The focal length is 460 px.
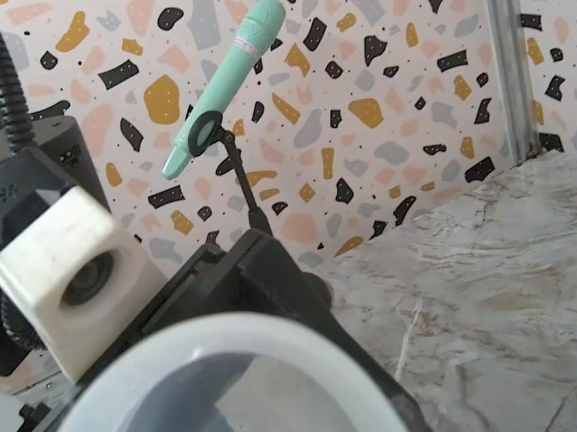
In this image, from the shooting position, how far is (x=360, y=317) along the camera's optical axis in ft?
1.993

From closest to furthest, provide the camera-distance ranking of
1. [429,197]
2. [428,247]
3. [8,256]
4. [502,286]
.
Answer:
[8,256]
[502,286]
[428,247]
[429,197]

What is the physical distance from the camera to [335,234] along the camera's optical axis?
2.626ft

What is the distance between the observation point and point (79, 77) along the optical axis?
597 mm

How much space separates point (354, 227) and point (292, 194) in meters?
0.127

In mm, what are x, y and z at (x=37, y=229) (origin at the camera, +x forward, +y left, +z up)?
(115, 66, -3)

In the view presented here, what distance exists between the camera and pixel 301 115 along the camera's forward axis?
0.713 metres

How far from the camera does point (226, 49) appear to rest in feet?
2.122

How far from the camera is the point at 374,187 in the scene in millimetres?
793

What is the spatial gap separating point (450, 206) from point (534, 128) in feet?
0.710

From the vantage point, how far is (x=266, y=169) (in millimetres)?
725

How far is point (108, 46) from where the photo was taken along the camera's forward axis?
0.596m

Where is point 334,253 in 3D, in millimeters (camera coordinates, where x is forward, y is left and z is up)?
(812, -73, -57)

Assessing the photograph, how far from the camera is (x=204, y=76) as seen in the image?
65.0cm

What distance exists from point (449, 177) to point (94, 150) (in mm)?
590

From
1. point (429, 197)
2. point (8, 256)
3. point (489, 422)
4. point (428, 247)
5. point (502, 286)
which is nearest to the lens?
point (8, 256)

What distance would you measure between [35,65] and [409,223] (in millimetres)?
586

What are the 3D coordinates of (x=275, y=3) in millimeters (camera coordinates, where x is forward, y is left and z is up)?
(519, 17, 234)

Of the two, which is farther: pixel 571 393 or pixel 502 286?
pixel 502 286

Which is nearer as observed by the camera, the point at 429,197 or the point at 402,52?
the point at 402,52

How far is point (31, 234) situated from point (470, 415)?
0.449 m

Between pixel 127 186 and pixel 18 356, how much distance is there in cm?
45.3

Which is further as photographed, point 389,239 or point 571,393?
point 389,239
